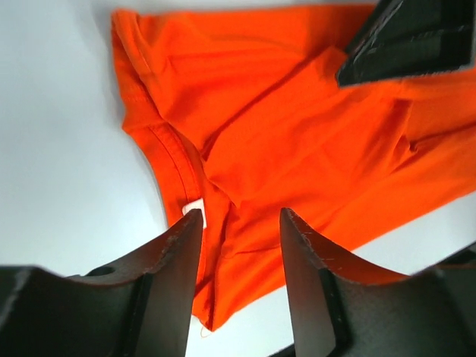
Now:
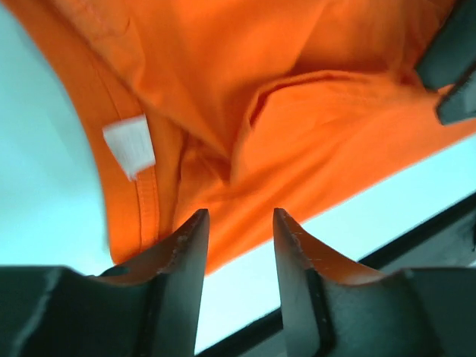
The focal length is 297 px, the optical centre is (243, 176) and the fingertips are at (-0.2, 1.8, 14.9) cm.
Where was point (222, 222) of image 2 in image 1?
[249, 268]
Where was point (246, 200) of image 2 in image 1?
[269, 252]
